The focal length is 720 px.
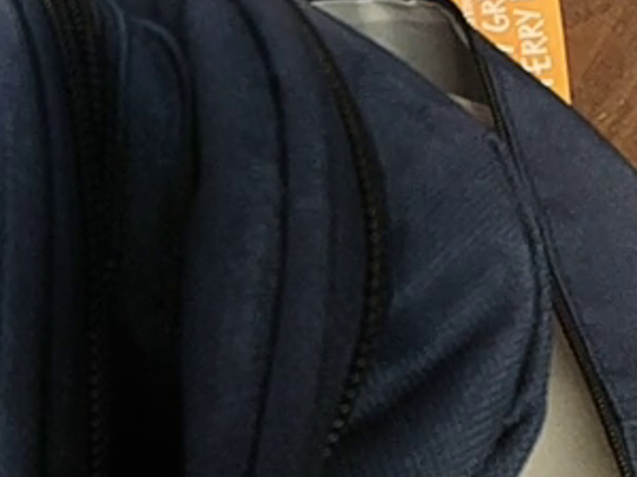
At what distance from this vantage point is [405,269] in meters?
0.10

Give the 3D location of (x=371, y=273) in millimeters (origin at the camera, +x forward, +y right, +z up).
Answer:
(90, 7, -4)

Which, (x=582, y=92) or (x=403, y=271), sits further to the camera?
(x=582, y=92)

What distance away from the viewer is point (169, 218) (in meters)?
0.10

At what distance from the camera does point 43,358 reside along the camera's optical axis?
0.09 meters

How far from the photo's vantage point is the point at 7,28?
84mm

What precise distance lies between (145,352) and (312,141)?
0.119 feet

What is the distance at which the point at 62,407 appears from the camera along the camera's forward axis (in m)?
0.09

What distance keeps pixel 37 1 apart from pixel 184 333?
49 mm

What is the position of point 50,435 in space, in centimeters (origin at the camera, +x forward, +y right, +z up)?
(8.5, -3.4, -2.6)

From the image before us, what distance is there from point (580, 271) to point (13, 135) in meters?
0.15

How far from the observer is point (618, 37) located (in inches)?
10.44

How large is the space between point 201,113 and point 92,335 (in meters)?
0.03

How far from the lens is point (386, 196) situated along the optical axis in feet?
0.32

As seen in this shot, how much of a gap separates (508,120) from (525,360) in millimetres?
124

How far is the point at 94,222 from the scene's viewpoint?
0.09m

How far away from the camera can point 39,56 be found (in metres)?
0.09

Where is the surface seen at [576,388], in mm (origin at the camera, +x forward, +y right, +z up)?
(169, 64, -37)
